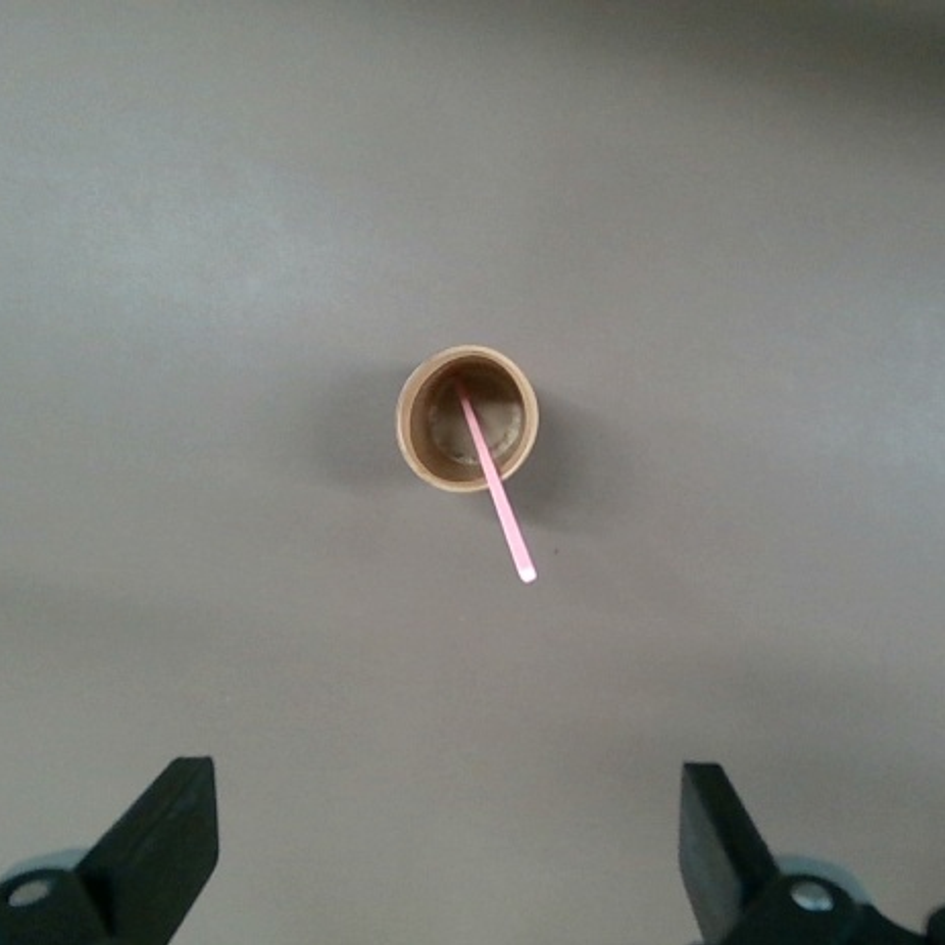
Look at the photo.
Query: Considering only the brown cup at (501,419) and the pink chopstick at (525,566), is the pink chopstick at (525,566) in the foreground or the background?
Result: the foreground
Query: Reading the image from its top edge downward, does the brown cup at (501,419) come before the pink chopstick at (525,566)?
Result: yes
